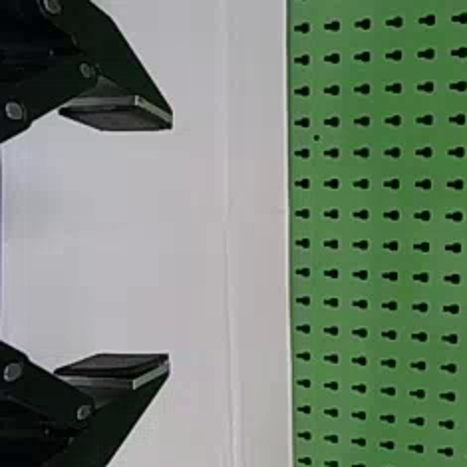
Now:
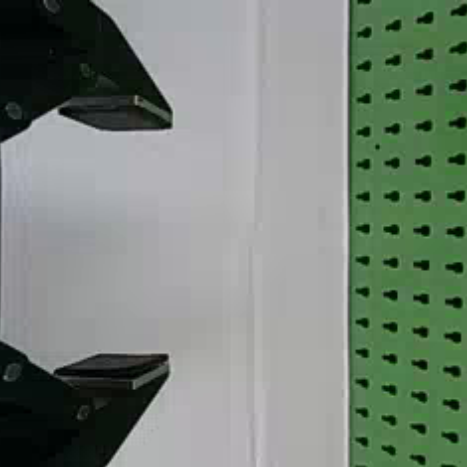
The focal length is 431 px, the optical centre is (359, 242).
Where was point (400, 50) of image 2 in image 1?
[338, 49]
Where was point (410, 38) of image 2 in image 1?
[348, 39]
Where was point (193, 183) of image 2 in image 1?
[182, 171]
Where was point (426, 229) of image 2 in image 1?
[363, 213]
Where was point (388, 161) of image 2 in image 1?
[327, 151]
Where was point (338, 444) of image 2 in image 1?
[284, 415]
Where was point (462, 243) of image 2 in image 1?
[395, 225]
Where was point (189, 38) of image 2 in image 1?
[176, 24]
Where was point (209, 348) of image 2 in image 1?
[196, 334]
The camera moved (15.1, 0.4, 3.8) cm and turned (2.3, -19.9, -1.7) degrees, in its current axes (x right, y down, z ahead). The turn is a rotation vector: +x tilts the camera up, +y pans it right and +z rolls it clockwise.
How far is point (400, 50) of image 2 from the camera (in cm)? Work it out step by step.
In image 1: (338, 49)
Lens distortion: small
Without the rotation = (338, 49) rotated by (-2.3, 19.9, 1.7) degrees = (497, 63)
Disparity in x = 497 − 400 = 97 px
Pixels from centre = 497 − 359 = 138 px
Depth = (focal length × move right − pixels from centre × move ahead) ÷ disparity = (431 × 15.1 − 138 × 3.8) ÷ 97 = (6508.1 − 524.4) ÷ 97 = 5983.7 ÷ 97 = 61.7 cm
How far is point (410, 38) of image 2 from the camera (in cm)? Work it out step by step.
In image 1: (348, 39)
Lens distortion: small
Without the rotation = (348, 39) rotated by (-2.3, 19.9, 1.7) degrees = (508, 51)
Disparity in x = 508 − 410 = 98 px
Pixels from centre = 508 − 359 = 149 px
Depth = (focal length × move right − pixels from centre × move ahead) ÷ disparity = (431 × 15.1 − 149 × 3.8) ÷ 98 = (6508.1 − 566.2) ÷ 98 = 5941.9 ÷ 98 = 60.6 cm
